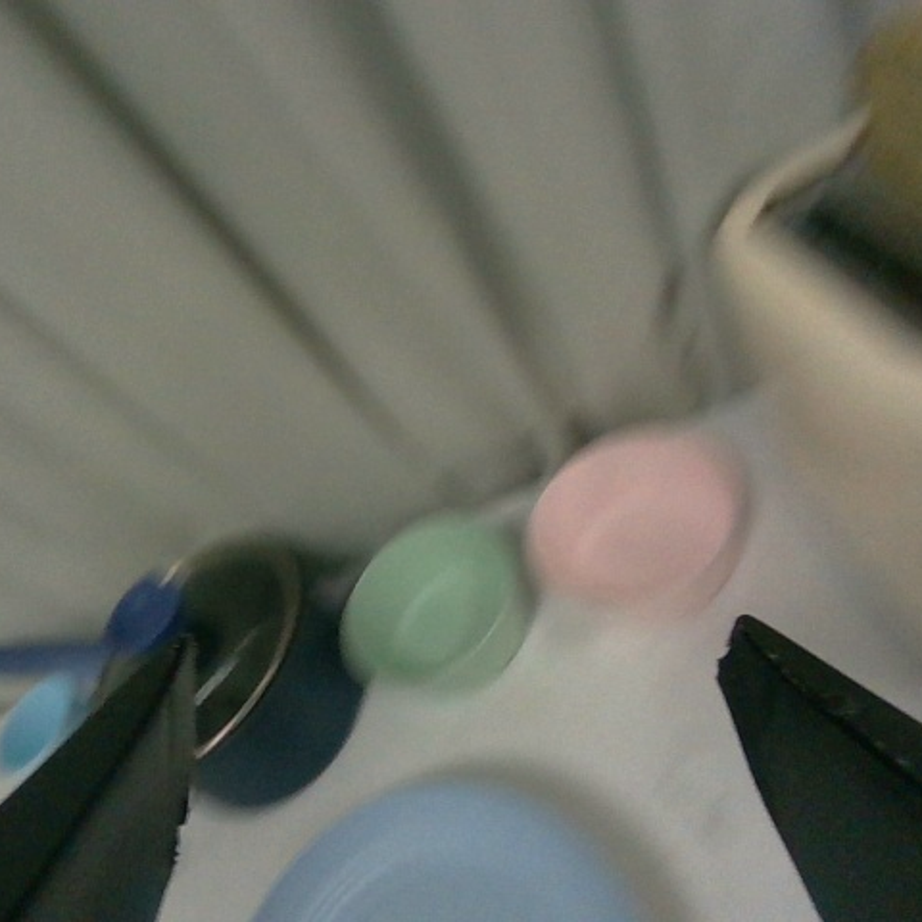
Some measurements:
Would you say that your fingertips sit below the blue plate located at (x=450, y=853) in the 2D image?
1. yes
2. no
2.
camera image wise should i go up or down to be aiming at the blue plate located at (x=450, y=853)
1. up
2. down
2.
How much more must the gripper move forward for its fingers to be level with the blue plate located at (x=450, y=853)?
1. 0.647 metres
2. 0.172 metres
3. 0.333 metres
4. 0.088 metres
2.
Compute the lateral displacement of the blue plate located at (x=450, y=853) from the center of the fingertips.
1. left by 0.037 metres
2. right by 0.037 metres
2.
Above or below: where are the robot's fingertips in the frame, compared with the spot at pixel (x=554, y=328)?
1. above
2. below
2.
